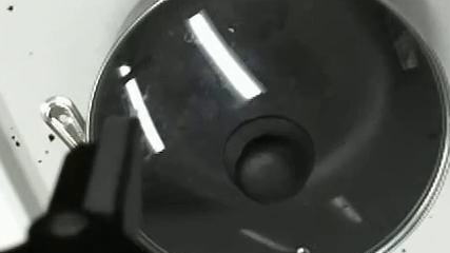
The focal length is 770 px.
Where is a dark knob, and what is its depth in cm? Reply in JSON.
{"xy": [274, 159], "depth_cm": 48.3}
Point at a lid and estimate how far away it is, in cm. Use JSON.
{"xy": [274, 77], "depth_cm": 56.9}
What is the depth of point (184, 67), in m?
0.569
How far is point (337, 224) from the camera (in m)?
0.602
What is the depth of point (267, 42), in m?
0.552
